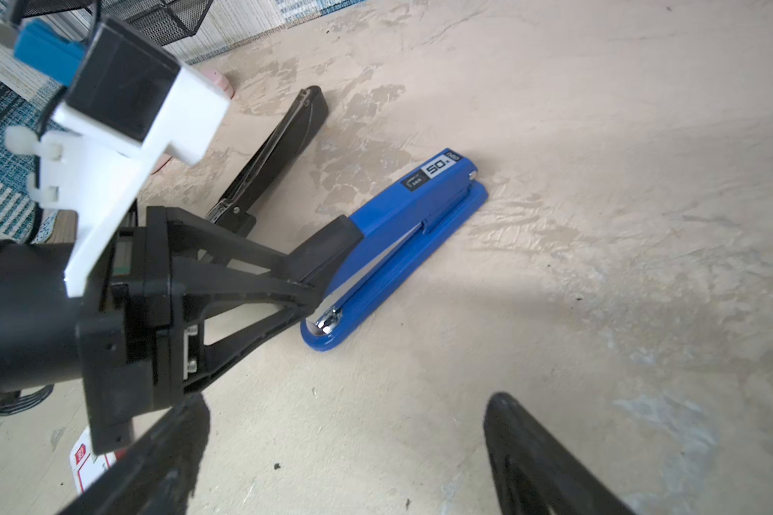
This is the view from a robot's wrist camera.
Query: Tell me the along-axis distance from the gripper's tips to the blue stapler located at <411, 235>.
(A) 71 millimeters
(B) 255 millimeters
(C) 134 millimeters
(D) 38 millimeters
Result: (C) 134 millimeters
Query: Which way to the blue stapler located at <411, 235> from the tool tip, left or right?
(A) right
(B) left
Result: (A) right
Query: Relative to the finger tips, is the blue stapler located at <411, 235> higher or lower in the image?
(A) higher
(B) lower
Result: (A) higher
